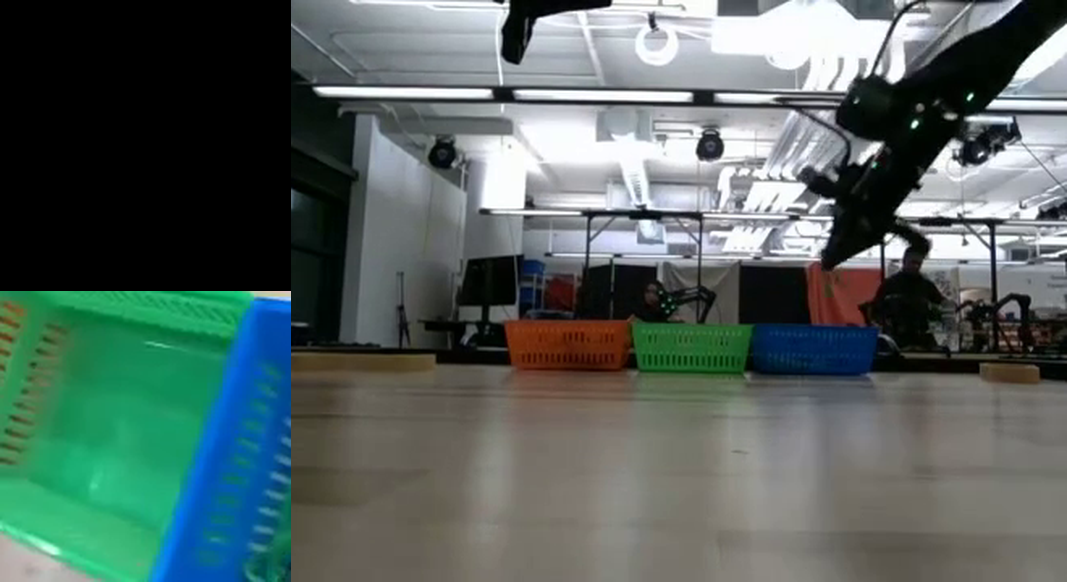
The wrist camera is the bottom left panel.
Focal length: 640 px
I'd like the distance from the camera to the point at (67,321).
13.8in.
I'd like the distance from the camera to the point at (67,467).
13.3in.
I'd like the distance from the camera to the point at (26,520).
10.9in.
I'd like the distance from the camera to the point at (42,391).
13.8in.
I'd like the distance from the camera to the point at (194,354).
12.0in.
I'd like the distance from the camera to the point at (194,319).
10.9in.
